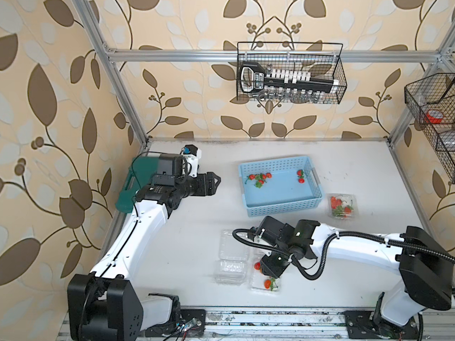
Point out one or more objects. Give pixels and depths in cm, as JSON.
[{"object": "black white tool set", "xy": [272, 85], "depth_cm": 88.0}, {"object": "red tape roll", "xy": [434, 116], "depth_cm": 82.8}]
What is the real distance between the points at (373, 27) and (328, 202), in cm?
62.9
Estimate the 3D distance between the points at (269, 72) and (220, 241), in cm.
59.0
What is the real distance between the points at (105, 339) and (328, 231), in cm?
44.7
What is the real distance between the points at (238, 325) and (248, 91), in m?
0.75
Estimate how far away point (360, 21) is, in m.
0.87
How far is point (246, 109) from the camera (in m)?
1.14
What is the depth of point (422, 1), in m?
0.82
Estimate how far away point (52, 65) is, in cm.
72.8
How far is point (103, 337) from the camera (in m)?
0.42
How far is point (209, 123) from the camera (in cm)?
121.0
